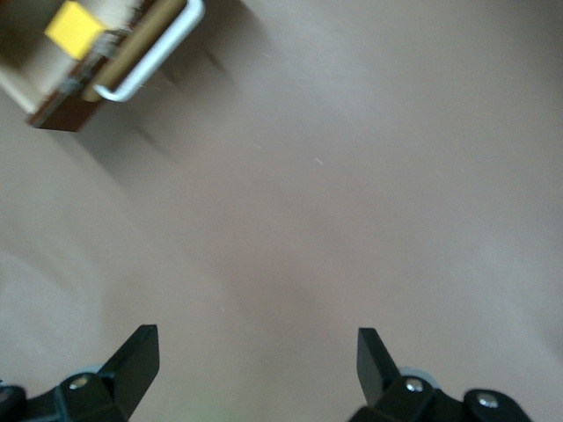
- Measure the block at (76, 26) to the point at (486, 226), straight line. A rough figure will do. Don't use digits.
- six hundred thirty-six millimetres
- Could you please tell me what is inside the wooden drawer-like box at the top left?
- A yellow block is inside the wooden drawer-like box.
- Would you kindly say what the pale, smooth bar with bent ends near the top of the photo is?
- It is a handle.
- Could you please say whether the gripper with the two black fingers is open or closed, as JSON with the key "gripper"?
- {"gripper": "open"}
- How far away does the block at (76, 26) sit from the point where this was shot? A rough figure will do. Don't use digits.
- three hundred ninety-seven millimetres
